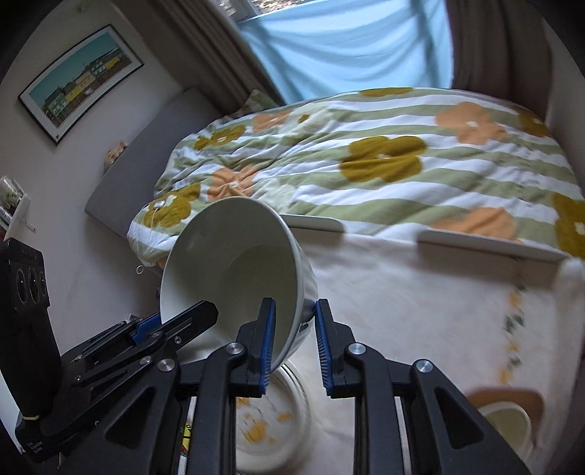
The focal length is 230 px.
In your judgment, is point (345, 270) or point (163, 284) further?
point (345, 270)

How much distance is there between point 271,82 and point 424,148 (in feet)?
3.66

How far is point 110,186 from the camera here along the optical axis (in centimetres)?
82.6

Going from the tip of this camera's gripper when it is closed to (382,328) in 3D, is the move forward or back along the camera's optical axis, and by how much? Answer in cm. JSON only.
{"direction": "forward", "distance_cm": 11.4}

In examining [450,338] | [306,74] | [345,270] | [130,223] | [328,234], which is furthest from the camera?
[306,74]

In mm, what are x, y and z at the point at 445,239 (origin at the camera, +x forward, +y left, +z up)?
(236, -193, 12)

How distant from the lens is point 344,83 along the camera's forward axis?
3.437 ft

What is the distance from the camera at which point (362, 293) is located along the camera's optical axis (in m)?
0.28

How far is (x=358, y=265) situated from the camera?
296 mm

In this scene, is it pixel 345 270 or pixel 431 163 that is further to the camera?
pixel 431 163

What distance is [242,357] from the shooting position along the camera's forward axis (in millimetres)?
74

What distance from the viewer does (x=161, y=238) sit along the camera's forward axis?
2.546 feet

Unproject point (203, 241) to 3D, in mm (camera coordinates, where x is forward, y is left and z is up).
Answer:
(147, 62, 6)

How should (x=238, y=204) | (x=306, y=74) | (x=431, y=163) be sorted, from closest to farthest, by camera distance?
(x=238, y=204), (x=431, y=163), (x=306, y=74)

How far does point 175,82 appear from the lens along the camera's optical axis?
106.9 centimetres

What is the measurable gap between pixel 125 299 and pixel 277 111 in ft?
4.55

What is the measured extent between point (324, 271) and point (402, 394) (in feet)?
0.83

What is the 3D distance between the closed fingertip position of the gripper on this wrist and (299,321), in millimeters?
38

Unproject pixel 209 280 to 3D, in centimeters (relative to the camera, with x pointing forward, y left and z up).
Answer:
(16.0, 6.2, -2.3)

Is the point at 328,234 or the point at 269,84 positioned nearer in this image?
the point at 328,234

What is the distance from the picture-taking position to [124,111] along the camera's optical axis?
0.84m

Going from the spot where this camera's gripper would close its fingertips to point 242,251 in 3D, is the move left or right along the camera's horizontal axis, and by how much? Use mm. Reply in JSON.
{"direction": "left", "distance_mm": 38}

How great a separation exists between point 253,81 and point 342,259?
141.7 centimetres

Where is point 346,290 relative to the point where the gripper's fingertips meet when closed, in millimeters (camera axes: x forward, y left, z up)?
(157, -70, -17)

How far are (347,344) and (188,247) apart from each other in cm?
12.0

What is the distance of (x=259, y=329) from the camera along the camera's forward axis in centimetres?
9.1

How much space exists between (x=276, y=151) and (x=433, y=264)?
0.78m
